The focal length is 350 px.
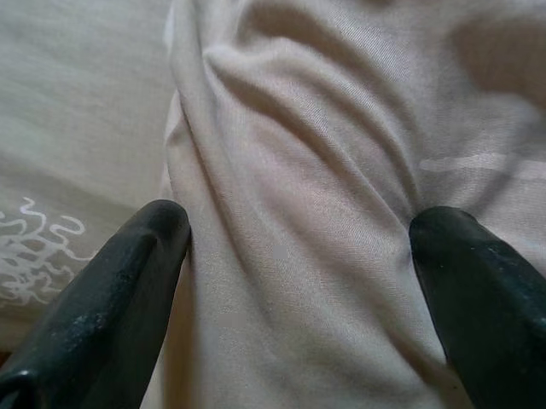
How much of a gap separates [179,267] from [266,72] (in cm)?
6.1

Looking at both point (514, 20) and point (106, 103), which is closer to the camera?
point (514, 20)

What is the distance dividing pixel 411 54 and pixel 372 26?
12mm

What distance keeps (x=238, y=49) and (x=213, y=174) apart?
4.1 cm

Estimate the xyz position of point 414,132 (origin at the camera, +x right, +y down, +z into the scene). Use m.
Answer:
(0.035, -0.019, 0.089)

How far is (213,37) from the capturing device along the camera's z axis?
111 mm

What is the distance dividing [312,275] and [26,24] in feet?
0.564

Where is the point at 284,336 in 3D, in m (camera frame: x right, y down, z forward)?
(0.002, 0.032, 0.083)

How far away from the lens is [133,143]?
0.156m

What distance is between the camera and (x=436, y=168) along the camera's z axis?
0.303 feet

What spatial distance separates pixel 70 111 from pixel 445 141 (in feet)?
0.505

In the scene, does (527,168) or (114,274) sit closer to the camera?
(114,274)

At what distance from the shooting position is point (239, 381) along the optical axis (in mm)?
86

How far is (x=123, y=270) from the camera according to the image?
0.063 m

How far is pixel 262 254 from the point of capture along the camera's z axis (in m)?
0.088

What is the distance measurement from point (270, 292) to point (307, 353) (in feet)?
0.055

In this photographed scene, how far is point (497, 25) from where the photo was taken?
0.078m

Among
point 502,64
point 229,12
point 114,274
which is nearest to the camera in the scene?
point 114,274

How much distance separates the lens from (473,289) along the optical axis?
0.230 ft

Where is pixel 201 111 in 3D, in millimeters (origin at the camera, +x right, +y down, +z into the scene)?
(-23, -29, 105)

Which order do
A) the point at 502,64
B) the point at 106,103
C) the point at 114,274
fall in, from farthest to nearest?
1. the point at 106,103
2. the point at 502,64
3. the point at 114,274

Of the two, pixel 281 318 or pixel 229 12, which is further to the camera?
pixel 229 12

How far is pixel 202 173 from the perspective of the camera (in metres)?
0.103
